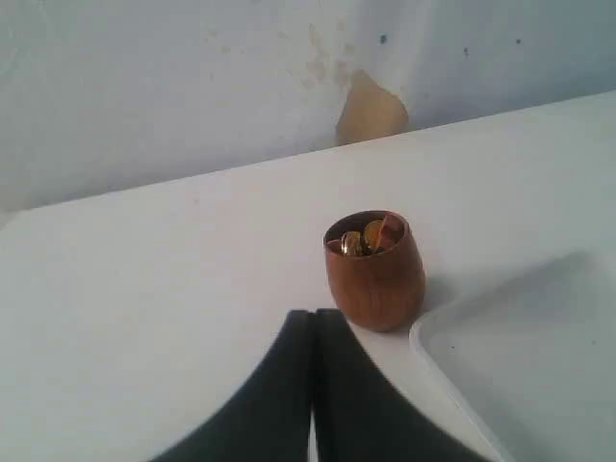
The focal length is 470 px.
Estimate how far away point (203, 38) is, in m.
0.696
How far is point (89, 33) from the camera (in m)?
0.695
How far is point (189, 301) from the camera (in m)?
0.463
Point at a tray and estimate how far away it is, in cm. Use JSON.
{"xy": [529, 356], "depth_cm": 31.7}
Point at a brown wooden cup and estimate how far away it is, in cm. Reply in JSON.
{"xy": [373, 270], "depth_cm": 33.4}
